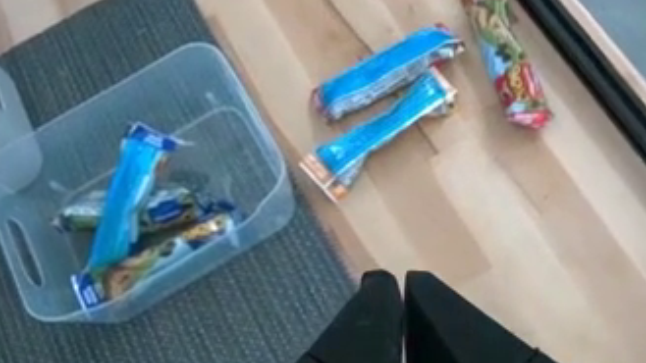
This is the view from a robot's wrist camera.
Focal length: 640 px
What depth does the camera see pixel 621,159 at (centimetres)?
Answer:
about 47.4 centimetres
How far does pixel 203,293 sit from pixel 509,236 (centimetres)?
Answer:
about 23.5 centimetres
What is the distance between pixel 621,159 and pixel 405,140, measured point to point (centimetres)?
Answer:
about 16.4 centimetres
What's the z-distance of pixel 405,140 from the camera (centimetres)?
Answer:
about 51.0 centimetres
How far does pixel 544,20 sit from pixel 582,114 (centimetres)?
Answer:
about 8.5 centimetres
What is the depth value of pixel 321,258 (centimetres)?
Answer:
about 48.6 centimetres
